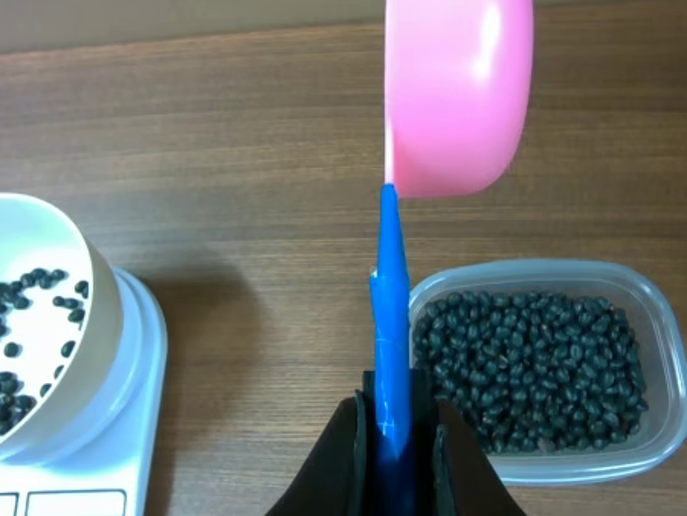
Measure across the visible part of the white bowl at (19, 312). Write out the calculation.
Actual span ~ 15.3 cm
Edge pixels: (19, 196), (19, 451)
Span in the image = 451 - 196 = 255 px
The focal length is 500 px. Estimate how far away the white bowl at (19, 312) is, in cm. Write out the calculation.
Distance from the camera = focal length * actual span / span in the image = 500 * 15.3 / 255 = 30.0 cm
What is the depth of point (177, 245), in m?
0.41
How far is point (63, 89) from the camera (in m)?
0.49
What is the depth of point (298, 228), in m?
0.40
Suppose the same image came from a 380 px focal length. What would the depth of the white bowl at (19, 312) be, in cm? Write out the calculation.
Distance from the camera = focal length * actual span / span in the image = 380 * 15.3 / 255 = 22.8 cm
